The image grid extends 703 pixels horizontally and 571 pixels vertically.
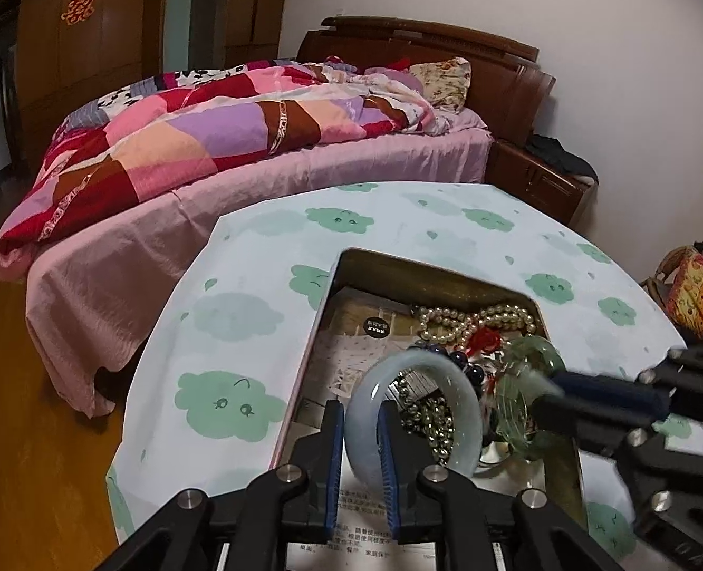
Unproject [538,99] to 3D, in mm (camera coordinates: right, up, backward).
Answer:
(953, 1012, -1292)

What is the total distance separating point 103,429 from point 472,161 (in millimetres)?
1774

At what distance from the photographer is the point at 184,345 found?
0.616 feet

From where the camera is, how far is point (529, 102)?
131.7cm

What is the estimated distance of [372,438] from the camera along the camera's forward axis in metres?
0.108

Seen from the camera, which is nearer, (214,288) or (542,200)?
(214,288)

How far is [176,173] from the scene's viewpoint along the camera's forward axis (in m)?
0.632

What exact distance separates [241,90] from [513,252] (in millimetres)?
1025

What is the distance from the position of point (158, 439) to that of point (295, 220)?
0.227 metres

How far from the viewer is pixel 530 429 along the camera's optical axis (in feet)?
0.449

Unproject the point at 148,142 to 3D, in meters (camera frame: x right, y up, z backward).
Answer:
(-0.474, 0.355, -0.604)

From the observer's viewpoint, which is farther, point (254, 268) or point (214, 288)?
point (254, 268)

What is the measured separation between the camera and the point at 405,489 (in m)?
0.069

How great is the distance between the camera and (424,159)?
3.771ft

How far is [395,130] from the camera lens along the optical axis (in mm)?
1138

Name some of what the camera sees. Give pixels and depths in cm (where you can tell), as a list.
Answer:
- wooden nightstand [538,174]: 132.1 cm
- pearl necklace [485,316]
- open metal tin [407,258]
- translucent green bangle [543,352]
- patchwork quilt [228,137]: 70.9 cm
- pale blue-white bangle [418,361]

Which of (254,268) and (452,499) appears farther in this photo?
(254,268)

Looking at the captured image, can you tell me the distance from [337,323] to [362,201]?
0.181m
